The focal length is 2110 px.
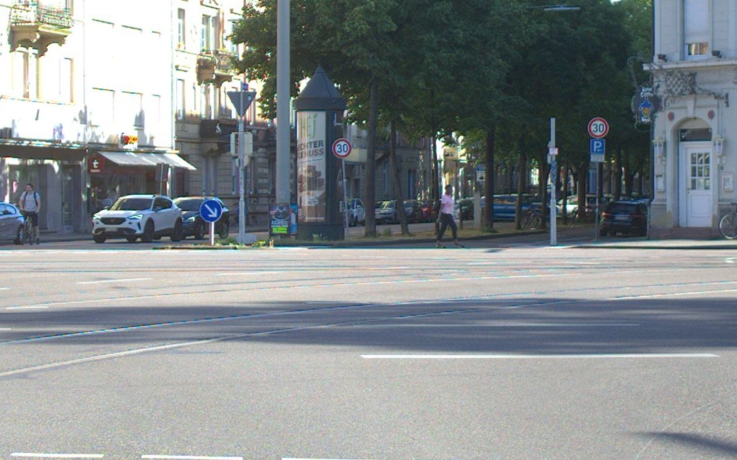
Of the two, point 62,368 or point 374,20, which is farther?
point 374,20

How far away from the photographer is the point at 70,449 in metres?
11.2

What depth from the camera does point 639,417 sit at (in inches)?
520

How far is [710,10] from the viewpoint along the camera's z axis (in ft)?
195

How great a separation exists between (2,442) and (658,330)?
9.80 meters

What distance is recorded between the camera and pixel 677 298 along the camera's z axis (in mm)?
24614

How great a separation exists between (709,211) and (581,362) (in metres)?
43.5

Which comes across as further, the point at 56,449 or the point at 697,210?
the point at 697,210

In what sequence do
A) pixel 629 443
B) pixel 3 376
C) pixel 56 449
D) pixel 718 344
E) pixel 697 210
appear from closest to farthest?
pixel 56 449 → pixel 629 443 → pixel 3 376 → pixel 718 344 → pixel 697 210

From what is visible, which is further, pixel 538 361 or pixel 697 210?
pixel 697 210

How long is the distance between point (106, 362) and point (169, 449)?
5.17 metres

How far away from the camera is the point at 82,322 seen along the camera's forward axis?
20.3 meters

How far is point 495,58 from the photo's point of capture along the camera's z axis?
2727 inches

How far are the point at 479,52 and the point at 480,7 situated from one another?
204 centimetres

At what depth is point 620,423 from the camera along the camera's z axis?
42.0 feet

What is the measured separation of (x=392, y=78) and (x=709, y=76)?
46.6ft

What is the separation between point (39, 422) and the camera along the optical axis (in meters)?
12.4

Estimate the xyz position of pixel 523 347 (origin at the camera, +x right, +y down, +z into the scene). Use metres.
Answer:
(1.32, 1.00, 18.00)

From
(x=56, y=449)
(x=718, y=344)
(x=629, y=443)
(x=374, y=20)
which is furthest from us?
(x=374, y=20)

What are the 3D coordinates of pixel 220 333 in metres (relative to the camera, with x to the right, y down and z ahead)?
(-1.34, 0.93, 18.97)

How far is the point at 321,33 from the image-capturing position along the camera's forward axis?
68653 mm

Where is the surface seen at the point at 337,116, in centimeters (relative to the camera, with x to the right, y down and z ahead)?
(-96, -348, 6499)

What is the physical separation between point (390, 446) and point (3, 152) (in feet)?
221
